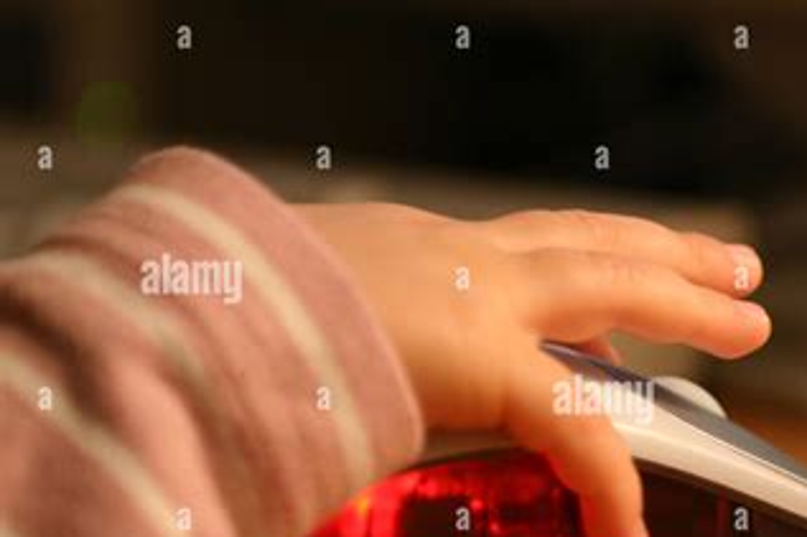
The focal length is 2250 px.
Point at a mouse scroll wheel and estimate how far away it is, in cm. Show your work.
Position in the image: (691, 393)
Endpoints: (658, 377), (724, 411)
Span in the image = √((724 − 658)² + (411 − 377)²) = 74 px
Real span ≈ 1.5 cm
Distance = focal length × real span / span in the image = 2250 × 1.5 / 74 = 45.6 cm
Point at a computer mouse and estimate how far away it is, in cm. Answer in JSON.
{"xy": [540, 523], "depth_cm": 43.6}
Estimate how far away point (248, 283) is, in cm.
39.3
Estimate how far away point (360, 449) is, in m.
0.40
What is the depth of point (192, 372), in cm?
38.7
